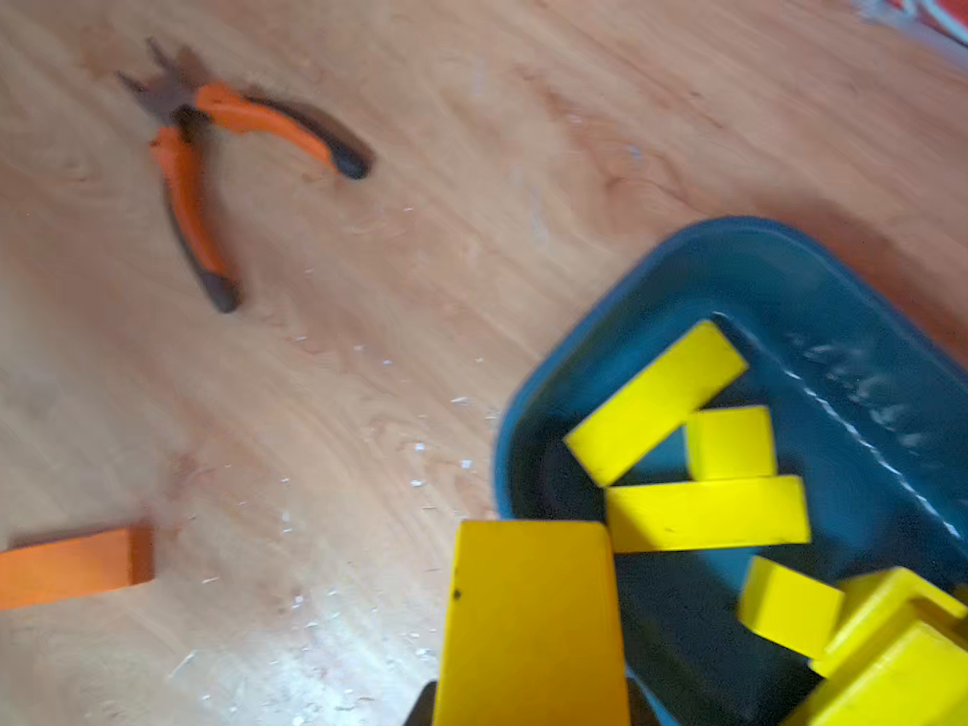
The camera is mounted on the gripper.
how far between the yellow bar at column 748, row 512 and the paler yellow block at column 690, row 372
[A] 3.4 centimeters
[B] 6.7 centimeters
B
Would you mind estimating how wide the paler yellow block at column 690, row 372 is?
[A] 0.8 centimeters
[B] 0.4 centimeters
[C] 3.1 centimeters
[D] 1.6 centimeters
C
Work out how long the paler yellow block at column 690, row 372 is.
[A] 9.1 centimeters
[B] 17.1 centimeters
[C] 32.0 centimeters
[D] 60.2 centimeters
A
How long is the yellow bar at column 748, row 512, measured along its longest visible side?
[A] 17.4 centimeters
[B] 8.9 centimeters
B
